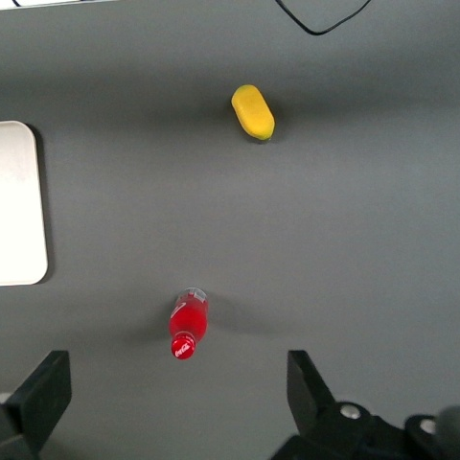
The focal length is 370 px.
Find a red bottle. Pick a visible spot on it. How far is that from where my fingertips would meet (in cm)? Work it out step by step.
Where the fingertips would meet: pixel (175, 357), depth: about 15.5 cm
Red bottle: pixel (188, 318), depth: about 48.3 cm
Forward = object depth - fingertip depth = 48.3 - 15.5 = 32.8 cm
Right of the fingertips: about -0.3 cm
Down from the fingertips: about 6.2 cm
Total distance = sqrt(forward^2 + right^2 + down^2) = sqrt(32.8^2 + (-0.3)^2 + 6.2^2) = 33.4 cm
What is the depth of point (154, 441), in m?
0.642
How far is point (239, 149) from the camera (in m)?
0.586
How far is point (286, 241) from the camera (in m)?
0.598
